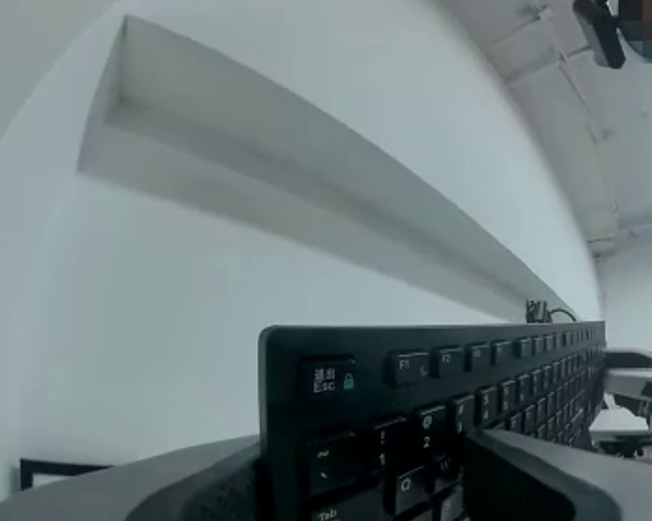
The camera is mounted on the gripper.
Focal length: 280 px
Operator: Tell me the depth offset from the spot at (292, 400) to the spot at (507, 62). Give it in mm.
Robot: roughly 1481 mm
Operator: What's the range from the camera to the spot at (256, 178) in mm?
Robot: roughly 523 mm
Operator: Work out how far the spot at (370, 290) is from the camera's viewpoint. Give it in mm.
Robot: roughly 609 mm
Operator: Which is more close to camera, the spot at (370, 269) or the spot at (475, 88)?
Robot: the spot at (370, 269)
